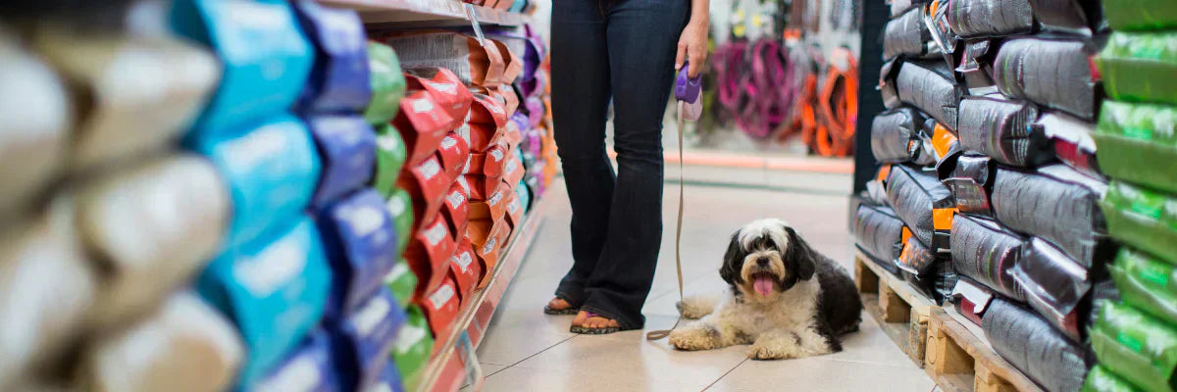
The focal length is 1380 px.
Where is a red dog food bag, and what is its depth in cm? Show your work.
Pixel: (431, 256)
Edges: (422, 294), (437, 217)
Span in the image = sqrt((437 - 422)**2 + (294 - 217)**2) = 78 px
Physical span ~ 16.7 cm
Depth = focal length * physical span / span in the image = 1380 * 16.7 / 78 = 295.5 cm
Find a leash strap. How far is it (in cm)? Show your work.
Pixel: (677, 233)
Edges: (667, 334), (684, 104)
Span in the image = sqrt((684 - 667)**2 + (334 - 104)**2) = 231 px
Physical span ~ 71.8 cm
Depth = focal length * physical span / span in the image = 1380 * 71.8 / 231 = 428.9 cm
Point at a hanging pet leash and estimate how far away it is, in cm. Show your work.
Pixel: (690, 115)
Edges: (665, 335), (689, 68)
Span in the image = sqrt((689 - 665)**2 + (335 - 68)**2) = 268 px
Physical span ~ 82.4 cm
Depth = focal length * physical span / span in the image = 1380 * 82.4 / 268 = 424.3 cm
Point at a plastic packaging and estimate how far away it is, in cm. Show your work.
Pixel: (127, 91)
Edges: (37, 51), (210, 93)
Span in the image = sqrt((210 - 37)**2 + (93 - 51)**2) = 178 px
Physical span ~ 24.6 cm
Depth = focal length * physical span / span in the image = 1380 * 24.6 / 178 = 190.7 cm
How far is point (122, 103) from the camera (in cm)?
188.7
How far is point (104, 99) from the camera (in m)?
1.879
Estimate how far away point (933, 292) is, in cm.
388.5
